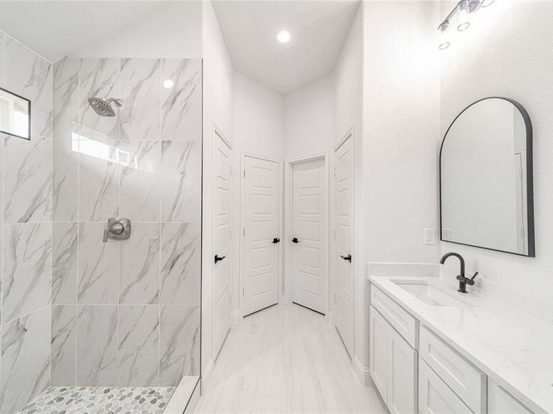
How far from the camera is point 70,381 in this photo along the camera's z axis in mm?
1770

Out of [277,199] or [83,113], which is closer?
[83,113]

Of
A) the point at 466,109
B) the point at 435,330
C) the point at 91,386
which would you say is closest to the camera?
the point at 435,330

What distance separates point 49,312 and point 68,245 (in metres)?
0.49

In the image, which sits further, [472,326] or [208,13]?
[208,13]

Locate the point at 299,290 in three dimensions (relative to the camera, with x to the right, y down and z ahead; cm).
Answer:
(34, 116, 324)

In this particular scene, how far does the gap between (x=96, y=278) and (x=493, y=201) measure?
8.80 ft

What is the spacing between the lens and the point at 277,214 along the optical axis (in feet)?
10.9

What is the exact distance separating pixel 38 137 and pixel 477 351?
2.74 meters

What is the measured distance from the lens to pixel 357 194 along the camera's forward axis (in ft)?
6.31

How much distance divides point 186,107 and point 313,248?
2.18 m

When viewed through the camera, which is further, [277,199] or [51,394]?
[277,199]

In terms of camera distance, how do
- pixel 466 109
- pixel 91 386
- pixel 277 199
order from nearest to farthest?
pixel 466 109, pixel 91 386, pixel 277 199

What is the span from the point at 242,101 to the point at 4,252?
2.48 metres

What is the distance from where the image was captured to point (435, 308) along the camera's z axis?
1172 mm

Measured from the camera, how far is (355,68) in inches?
78.7

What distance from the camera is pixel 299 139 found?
10.5 ft

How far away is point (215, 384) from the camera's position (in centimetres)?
184

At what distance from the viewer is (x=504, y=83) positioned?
1262mm

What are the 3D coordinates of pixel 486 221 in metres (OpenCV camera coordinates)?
(1.29, 0.09, 1.36)

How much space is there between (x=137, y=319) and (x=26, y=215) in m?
1.01

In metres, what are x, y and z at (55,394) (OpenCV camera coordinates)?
(-1.53, 1.31, 1.71)

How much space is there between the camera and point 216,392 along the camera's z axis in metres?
1.77
